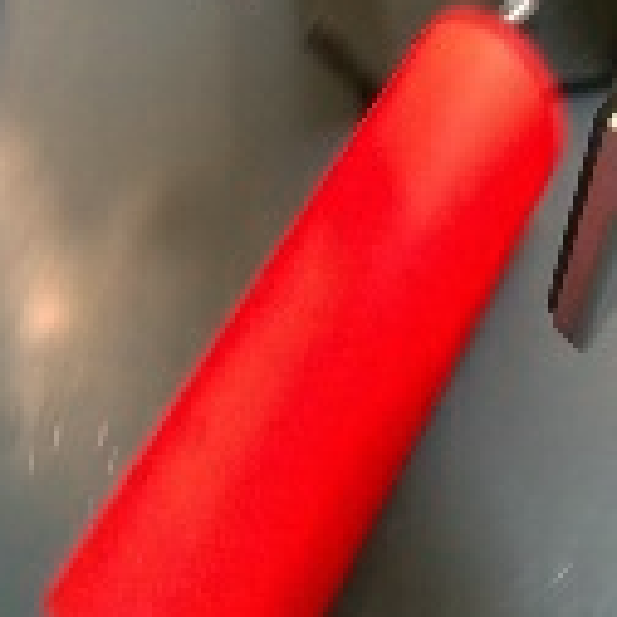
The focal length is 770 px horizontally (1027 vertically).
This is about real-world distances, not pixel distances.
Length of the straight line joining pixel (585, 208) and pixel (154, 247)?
approx. 15.2 cm
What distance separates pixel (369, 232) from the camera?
approx. 17.9 cm
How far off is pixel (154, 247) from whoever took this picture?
approx. 24.1 cm
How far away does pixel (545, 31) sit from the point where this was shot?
approx. 25.4 cm
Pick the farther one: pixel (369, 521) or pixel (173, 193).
pixel (173, 193)
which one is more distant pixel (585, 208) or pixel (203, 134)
pixel (203, 134)
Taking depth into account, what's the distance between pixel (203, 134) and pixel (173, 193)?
approx. 2.0 cm
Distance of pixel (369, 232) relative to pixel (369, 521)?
approx. 5.0 cm
